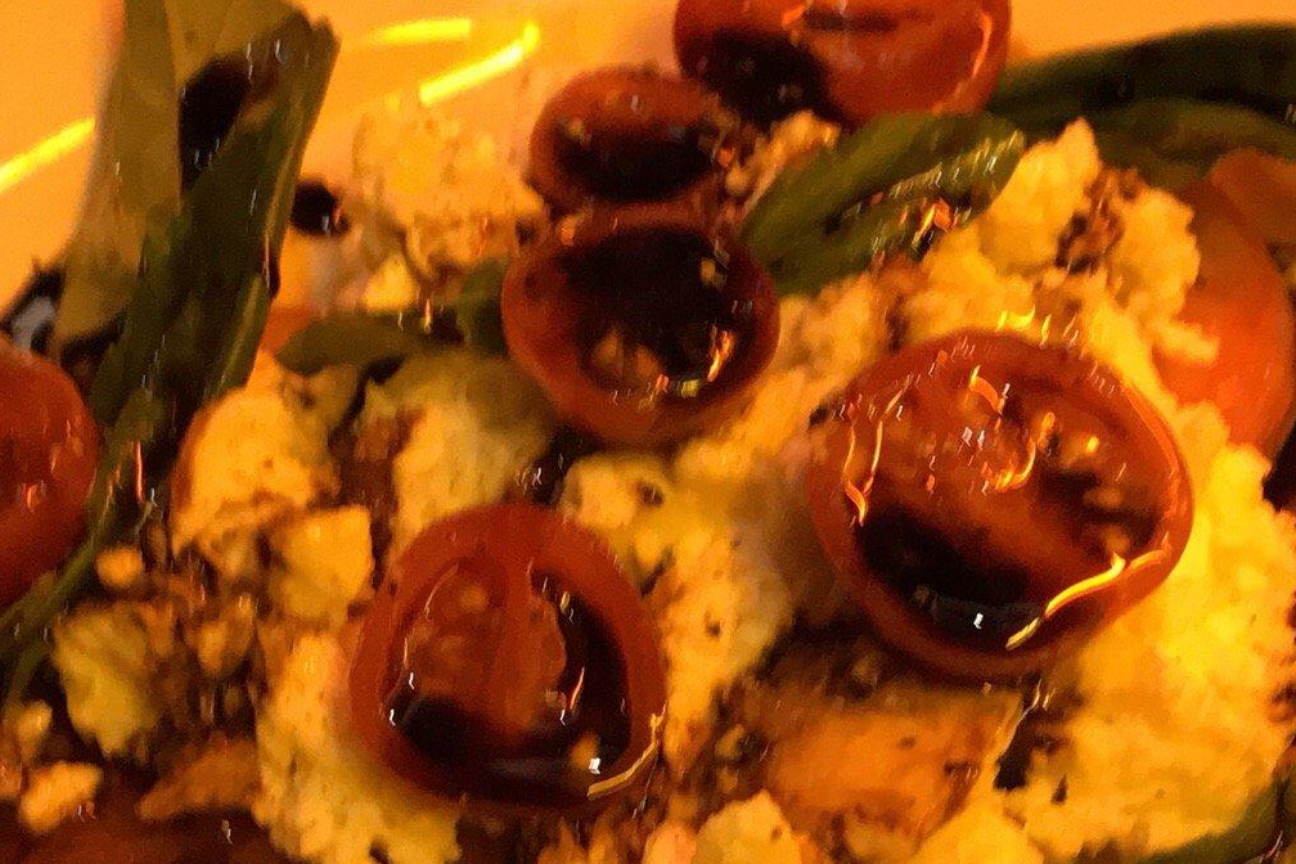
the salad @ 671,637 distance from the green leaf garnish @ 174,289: 6.4 cm
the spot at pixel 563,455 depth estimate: 28.3 cm
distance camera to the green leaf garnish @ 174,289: 29.8 cm
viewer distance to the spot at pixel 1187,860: 26.9 cm
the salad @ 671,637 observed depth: 27.1 cm
